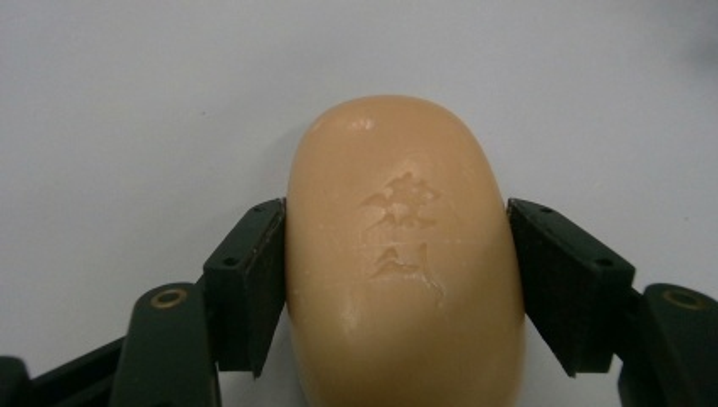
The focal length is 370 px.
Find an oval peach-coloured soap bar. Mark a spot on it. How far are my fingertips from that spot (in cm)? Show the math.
Where the fingertips would meet: pixel (390, 228), depth ~ 11.4 cm
Oval peach-coloured soap bar: pixel (405, 287), depth ~ 7.3 cm
Forward = object depth - fingertip depth = 7.3 - 11.4 = -4.1 cm
Right of the fingertips ~ 0.0 cm
Down from the fingertips ~ 0.9 cm
Straight-line distance = sqrt(forward**2 + right**2 + down**2) = sqrt((-4.1)**2 + 0.0**2 + 0.9**2) = 4.2 cm
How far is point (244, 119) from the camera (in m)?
0.131
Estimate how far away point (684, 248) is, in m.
0.118
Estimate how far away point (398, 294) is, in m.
0.072
